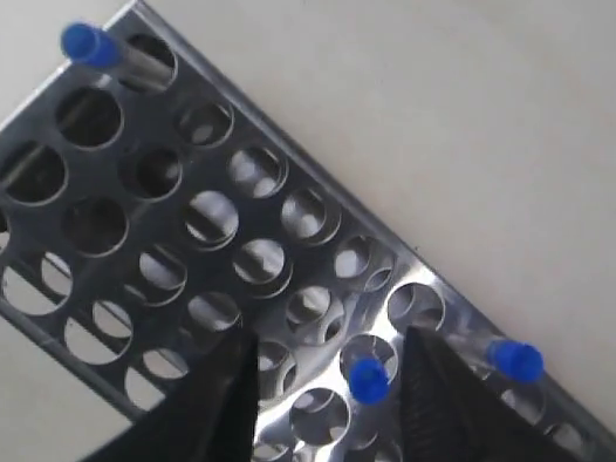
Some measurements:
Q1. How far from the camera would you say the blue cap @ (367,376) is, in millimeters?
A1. Maybe 181 millimetres.

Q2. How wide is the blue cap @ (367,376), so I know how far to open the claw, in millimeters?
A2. Close to 13 millimetres.

